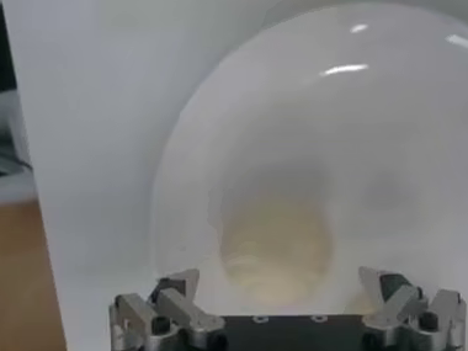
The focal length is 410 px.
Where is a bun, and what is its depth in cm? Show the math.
Pixel: (275, 246)
Opposite edges: (262, 301), (291, 199)
Size in the image = √((291 - 262)² + (301 - 199)²) = 106 px
Physical size ≈ 8.1 cm
Depth = focal length × physical size / size in the image = 410 × 8.1 / 106 = 31.3 cm
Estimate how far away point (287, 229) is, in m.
0.308
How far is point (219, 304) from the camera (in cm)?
30.9
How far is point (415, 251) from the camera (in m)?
0.307
